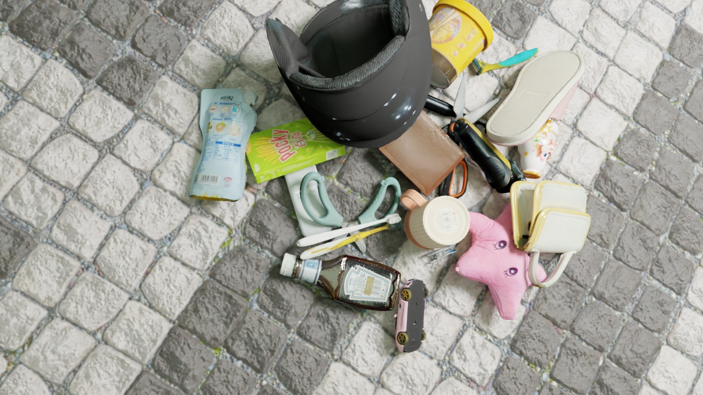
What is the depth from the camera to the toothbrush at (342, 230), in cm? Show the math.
Edge pixels: (296, 244), (400, 216)
Physical span across the view: about 17.6 cm
Span in pixels = sqrt((400 - 296)^2 + (244 - 216)^2) = 108 px
Focal length: about 500 px
Depth = focal length * physical span / span in pixels = 500 * 17.6 / 108 = 81.5 cm
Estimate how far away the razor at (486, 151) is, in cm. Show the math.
Edge pixels: (452, 121), (512, 184)
Physical span across the view: about 14.8 cm
Span in pixels = sqrt((512 - 452)^2 + (184 - 121)^2) = 87 px
Depth = focal length * physical span / span in pixels = 500 * 14.8 / 87 = 85.1 cm
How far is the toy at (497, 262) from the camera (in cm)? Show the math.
Edge pixels: (483, 214), (503, 318)
Physical span across the view: about 17.9 cm
Span in pixels = sqrt((503 - 483)^2 + (318 - 214)^2) = 106 px
Depth = focal length * physical span / span in pixels = 500 * 17.9 / 106 = 84.4 cm
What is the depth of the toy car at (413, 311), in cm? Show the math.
Edge pixels: (413, 278), (408, 352)
Physical span across the view: about 12.2 cm
Span in pixels = sqrt((413 - 408)^2 + (352 - 278)^2) = 74 px
Depth = focal length * physical span / span in pixels = 500 * 12.2 / 74 = 82.4 cm
